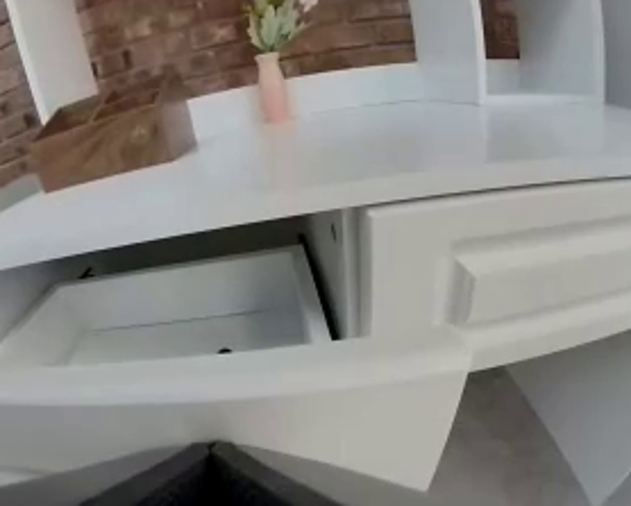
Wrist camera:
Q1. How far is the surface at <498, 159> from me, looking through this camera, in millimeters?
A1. 219 millimeters.

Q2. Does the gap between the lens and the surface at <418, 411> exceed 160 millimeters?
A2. No.

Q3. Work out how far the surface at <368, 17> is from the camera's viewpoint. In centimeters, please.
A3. 73.4 centimeters.

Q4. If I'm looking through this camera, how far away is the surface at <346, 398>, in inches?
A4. 4.3 inches.

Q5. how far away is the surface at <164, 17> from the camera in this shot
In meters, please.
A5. 0.642 meters.

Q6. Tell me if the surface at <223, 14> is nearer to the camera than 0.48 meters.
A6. No.

